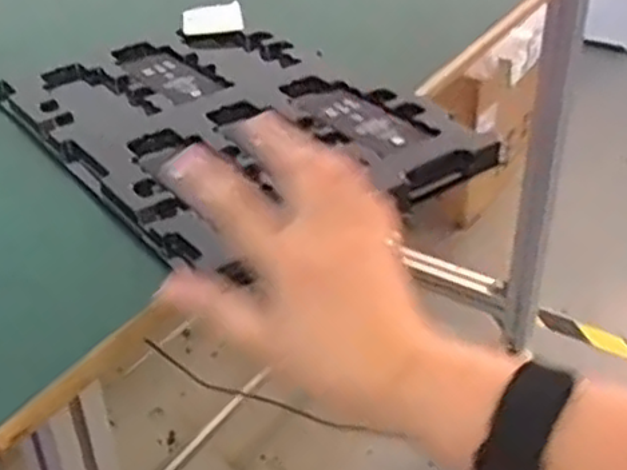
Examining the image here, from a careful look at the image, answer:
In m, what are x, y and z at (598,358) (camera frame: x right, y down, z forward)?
(0.472, 0.206, 1.461)

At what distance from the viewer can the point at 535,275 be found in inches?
52.26

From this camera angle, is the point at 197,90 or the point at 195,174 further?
the point at 197,90

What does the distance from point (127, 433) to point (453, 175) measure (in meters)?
0.953

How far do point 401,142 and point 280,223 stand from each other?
185mm

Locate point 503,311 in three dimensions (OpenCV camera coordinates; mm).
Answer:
(306, 125, 1408)

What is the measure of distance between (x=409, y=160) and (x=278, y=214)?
0.548 ft

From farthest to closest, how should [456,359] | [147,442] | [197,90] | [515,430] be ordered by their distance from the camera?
[147,442], [197,90], [456,359], [515,430]

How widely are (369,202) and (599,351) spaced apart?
3.793ft

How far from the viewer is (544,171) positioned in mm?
1196

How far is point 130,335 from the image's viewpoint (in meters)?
0.427

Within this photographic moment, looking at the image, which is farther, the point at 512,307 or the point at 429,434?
the point at 512,307

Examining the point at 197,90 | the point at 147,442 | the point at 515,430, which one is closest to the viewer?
the point at 515,430

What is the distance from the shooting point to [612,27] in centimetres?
242.1

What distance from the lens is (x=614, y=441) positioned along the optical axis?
1.103 ft

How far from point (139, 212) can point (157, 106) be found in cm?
12.9

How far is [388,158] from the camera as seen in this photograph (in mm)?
537

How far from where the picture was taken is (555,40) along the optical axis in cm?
106.9

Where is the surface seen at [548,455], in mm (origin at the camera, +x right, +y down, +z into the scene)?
(93, 88, 349)

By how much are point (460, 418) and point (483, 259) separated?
144.6 centimetres

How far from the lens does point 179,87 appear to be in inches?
24.48

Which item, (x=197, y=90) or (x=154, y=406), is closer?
(x=197, y=90)

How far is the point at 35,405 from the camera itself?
15.06 inches
